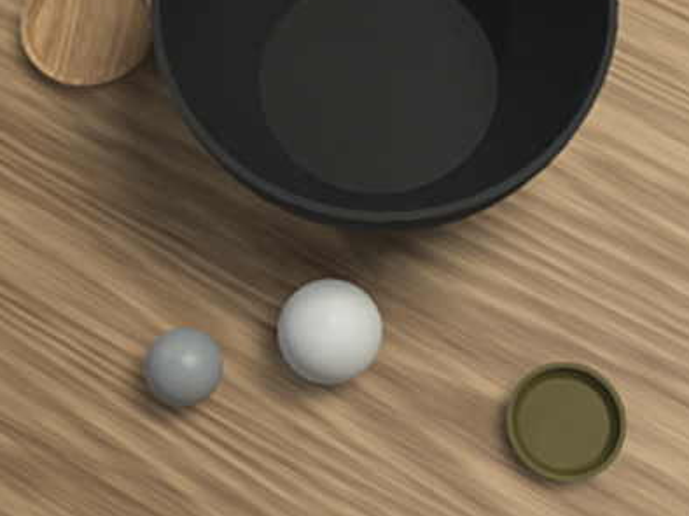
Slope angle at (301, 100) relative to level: 0 degrees
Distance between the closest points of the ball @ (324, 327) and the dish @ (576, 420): 77 millimetres
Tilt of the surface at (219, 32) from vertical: 31 degrees
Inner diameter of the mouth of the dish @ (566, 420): 59 millimetres
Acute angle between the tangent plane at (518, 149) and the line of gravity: 30 degrees
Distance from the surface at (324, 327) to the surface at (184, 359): 77 millimetres
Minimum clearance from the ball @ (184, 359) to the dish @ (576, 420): 156 millimetres
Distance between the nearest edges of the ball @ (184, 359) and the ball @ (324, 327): 32 millimetres
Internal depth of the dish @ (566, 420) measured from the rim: 9 millimetres
